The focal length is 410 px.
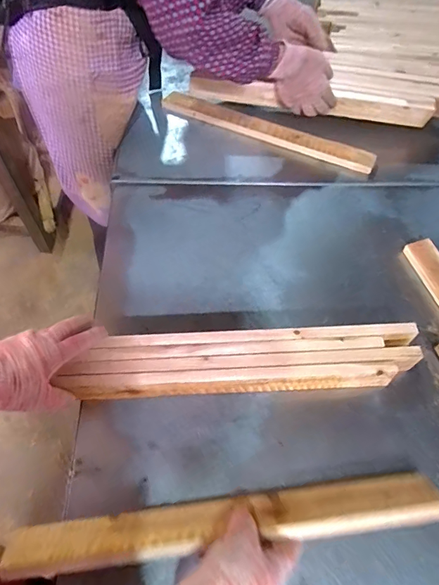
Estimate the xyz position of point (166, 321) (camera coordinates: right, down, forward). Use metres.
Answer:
(-0.084, 0.046, 0.651)

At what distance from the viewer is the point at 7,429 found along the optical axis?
1254 millimetres

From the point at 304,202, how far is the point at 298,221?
54mm

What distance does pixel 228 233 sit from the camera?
74.5 cm

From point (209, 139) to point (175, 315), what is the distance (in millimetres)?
441

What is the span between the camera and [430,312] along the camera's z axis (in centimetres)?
66.2

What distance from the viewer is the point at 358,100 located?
0.84 metres

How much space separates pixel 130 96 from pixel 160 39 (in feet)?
0.69

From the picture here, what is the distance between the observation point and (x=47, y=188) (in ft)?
4.96

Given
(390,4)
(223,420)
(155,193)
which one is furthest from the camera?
(390,4)

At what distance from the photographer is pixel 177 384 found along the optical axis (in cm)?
54.7

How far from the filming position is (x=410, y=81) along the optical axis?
86.8 centimetres

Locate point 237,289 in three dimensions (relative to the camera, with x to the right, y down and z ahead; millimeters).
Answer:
(30, -5, 680)

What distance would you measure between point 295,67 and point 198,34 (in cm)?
23.5

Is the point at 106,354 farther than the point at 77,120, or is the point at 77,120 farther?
the point at 77,120

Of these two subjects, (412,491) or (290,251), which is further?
(290,251)

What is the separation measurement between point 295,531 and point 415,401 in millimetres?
261

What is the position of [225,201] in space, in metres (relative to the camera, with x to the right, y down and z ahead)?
(0.012, -0.176, 0.791)

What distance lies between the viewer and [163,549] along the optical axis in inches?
17.43

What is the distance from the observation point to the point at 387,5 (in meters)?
1.12

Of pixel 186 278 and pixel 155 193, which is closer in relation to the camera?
pixel 186 278

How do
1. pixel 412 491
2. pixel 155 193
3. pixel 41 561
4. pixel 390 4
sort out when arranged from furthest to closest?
pixel 390 4
pixel 155 193
pixel 412 491
pixel 41 561

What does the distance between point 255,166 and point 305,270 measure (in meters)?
0.27
